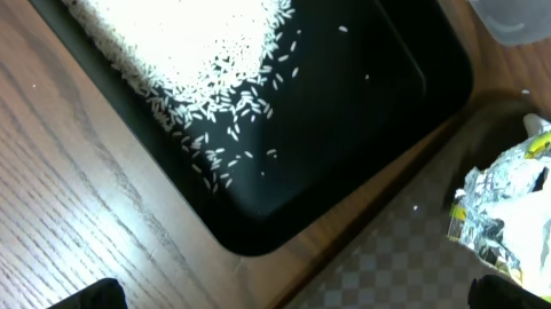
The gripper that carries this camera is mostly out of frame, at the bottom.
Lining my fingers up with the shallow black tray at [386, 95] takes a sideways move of 6.3 cm to the right.
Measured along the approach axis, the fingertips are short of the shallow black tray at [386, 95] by 18.1 cm.
